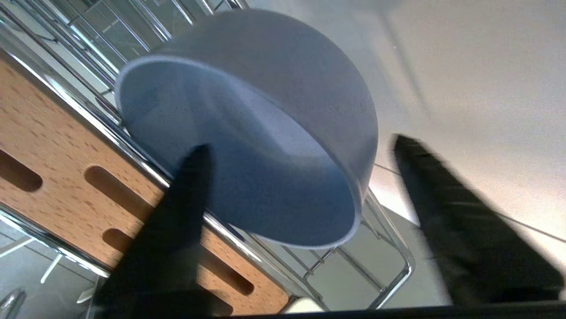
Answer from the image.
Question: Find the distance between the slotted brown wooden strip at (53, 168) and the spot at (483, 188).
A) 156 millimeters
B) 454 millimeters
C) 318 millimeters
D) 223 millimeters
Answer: C

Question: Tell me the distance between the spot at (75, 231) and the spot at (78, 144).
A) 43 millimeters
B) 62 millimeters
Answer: A

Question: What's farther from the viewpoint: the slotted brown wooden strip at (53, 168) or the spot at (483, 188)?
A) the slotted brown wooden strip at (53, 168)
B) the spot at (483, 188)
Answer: B

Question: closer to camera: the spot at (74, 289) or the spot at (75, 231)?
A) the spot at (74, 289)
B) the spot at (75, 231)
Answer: B

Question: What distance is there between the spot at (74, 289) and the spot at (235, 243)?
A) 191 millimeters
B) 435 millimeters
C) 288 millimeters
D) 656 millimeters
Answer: D

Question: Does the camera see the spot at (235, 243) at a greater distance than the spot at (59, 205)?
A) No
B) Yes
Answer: B

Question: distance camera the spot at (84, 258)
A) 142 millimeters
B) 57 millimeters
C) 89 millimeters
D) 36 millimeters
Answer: A

